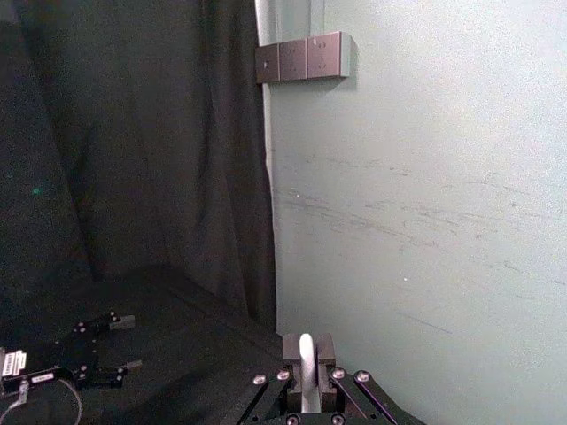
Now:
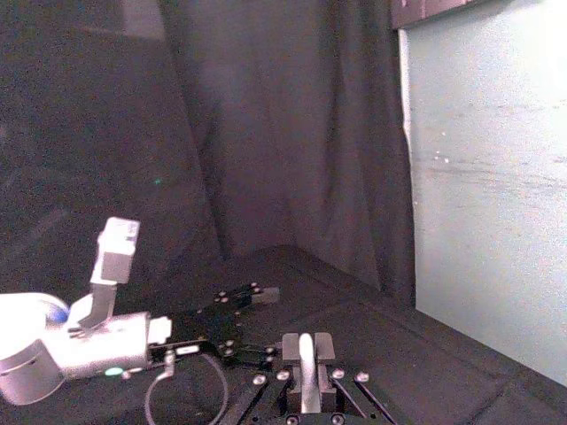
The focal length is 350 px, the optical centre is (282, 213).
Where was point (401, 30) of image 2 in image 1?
[265, 84]
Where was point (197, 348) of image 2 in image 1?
[52, 375]
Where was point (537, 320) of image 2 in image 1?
[357, 323]
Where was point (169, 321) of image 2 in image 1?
[24, 354]
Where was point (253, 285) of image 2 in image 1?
[112, 314]
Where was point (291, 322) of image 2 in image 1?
[153, 341]
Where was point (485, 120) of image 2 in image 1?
[324, 168]
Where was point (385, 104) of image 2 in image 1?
[251, 143]
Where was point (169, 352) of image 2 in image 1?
[24, 382]
